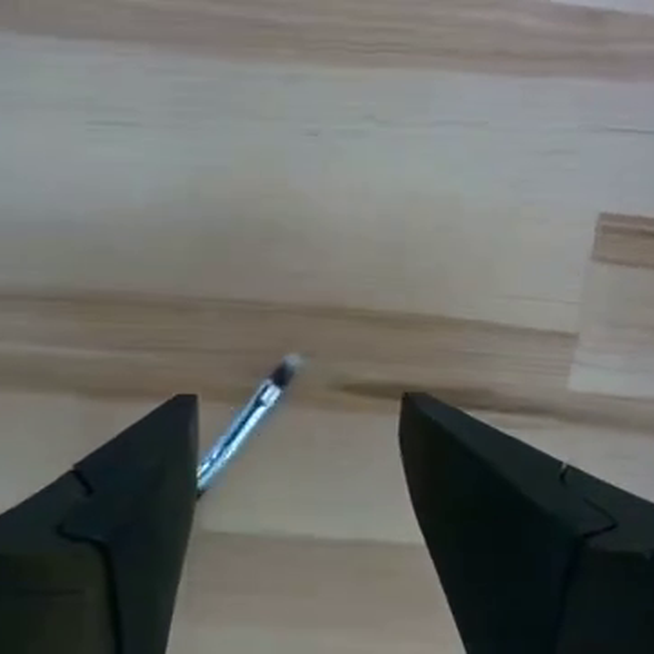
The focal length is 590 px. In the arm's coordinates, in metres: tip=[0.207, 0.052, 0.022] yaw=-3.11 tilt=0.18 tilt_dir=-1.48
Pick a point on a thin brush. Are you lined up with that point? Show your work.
Thin brush: at (246, 422)
Going straight down, the gripper lands at: (301, 372)
Error right in the image ≈ -0.013 m
Error up in the image ≈ -0.013 m
Image right, in the arm's axes = (cos(yaw), sin(yaw)) = (cos(-3.11), sin(-3.11)) = (-1.000, -0.032)
Image up, in the arm's axes = (-sin(yaw), cos(yaw)) = (0.032, -1.000)
Move = error right * image right + error up * image up = -0.013 * (-1.000, -0.032) + (-0.013) * (0.032, -1.000) = (0.013, 0.013) m
Target = tip + move = (0.207, 0.052) + (0.013, 0.013) = (0.220, 0.065) m
Distance to move = sqrt(0.013^2 + 0.013^2) = 0.018 m
Lined up (within 0.02 m)? 0.018 < 0.02, so yes
